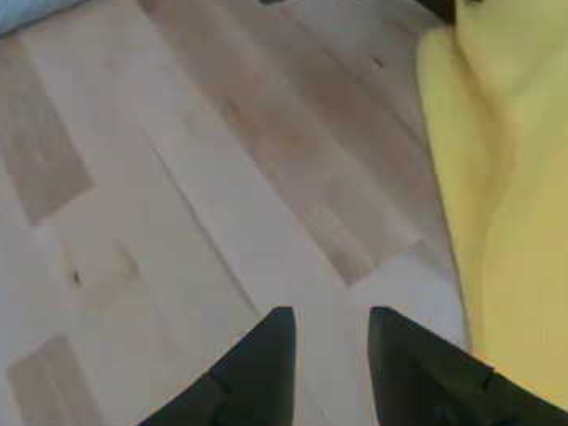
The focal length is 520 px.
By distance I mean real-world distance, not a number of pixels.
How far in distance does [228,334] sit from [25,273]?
0.135m

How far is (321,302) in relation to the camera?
257 millimetres

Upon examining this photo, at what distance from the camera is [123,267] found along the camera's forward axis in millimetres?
292

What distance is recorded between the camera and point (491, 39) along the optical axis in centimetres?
28.6

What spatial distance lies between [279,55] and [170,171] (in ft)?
0.332

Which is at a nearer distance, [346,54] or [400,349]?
[400,349]

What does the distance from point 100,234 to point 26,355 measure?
7.7 cm

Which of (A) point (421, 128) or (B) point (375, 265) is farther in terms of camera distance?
(A) point (421, 128)

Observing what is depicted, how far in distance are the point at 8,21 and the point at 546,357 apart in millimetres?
426

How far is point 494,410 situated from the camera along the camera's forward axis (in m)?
0.062

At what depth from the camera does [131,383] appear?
26.1 centimetres

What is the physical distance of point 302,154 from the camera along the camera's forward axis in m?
0.298

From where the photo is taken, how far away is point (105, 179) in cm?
32.2

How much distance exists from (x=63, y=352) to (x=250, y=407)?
24.8 centimetres

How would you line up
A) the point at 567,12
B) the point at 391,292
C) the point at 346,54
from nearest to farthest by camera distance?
the point at 391,292 < the point at 567,12 < the point at 346,54

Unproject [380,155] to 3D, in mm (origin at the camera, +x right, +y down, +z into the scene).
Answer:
(52, -31, 286)

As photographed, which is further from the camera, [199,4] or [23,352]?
[199,4]

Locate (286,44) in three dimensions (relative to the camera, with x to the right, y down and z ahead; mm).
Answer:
(1, -107, 337)

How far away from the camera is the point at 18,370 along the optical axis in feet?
0.913

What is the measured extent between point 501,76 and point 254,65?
148 mm

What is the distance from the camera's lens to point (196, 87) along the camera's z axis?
0.339 m

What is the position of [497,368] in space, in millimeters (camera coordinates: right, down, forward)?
(87, 64, 210)

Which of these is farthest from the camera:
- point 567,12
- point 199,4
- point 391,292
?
point 199,4
